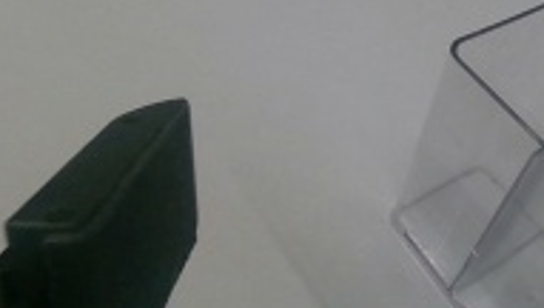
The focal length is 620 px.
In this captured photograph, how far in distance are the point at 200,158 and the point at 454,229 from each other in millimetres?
116

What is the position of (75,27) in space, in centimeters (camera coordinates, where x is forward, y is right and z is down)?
(32.5, -10.0, -6.6)

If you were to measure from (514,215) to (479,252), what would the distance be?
0.102 ft

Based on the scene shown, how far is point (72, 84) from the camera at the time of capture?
0.989ft

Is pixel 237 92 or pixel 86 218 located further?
pixel 237 92

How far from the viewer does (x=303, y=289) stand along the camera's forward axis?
0.247 metres

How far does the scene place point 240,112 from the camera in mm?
298

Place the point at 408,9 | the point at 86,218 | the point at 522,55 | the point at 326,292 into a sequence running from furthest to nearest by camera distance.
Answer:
the point at 408,9 > the point at 326,292 > the point at 522,55 > the point at 86,218

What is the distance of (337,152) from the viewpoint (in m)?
0.288

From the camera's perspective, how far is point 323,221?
0.872ft

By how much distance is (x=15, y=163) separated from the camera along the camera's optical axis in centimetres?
27.3

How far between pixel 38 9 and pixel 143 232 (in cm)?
28.5

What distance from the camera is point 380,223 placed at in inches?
10.51

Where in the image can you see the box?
(514,112)

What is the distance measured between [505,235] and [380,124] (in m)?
0.111

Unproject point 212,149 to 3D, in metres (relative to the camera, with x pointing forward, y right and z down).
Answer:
(0.284, -0.026, -0.002)

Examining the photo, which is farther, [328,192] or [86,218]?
[328,192]

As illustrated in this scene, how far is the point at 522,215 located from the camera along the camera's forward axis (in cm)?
18.8
